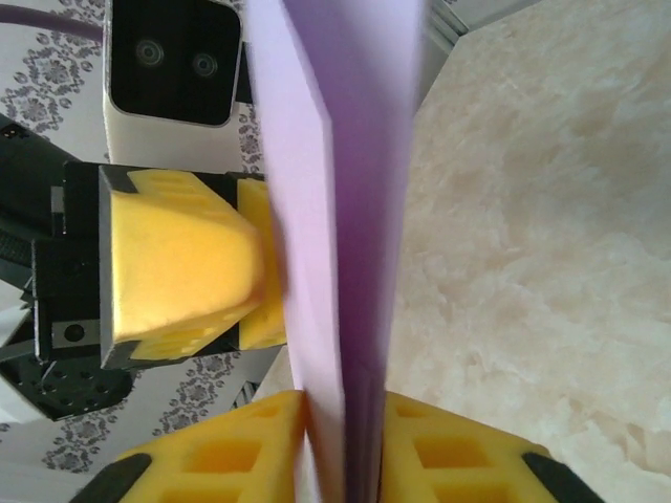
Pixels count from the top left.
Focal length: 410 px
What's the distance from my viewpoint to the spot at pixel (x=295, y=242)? About 0.086 m
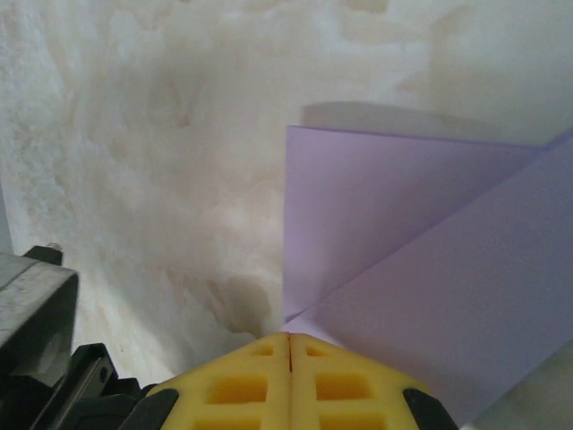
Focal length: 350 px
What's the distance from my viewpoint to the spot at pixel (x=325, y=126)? About 0.096 m
